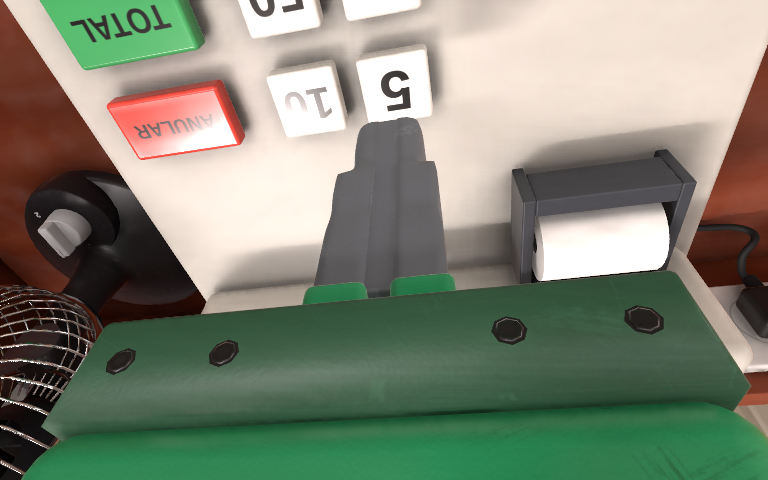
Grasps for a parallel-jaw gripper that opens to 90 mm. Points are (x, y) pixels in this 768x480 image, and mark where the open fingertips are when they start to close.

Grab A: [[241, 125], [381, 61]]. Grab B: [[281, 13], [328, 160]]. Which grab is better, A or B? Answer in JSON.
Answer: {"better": "B", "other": "blocked"}

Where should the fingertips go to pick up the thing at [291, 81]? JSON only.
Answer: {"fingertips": [[271, 8], [345, 163]]}

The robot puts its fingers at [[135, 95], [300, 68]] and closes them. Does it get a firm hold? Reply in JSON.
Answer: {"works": false, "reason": "finger_hits_object"}

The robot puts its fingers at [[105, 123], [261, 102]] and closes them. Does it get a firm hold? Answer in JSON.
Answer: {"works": true}

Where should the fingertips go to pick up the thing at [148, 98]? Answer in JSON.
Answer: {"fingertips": [[127, 148], [246, 81]]}

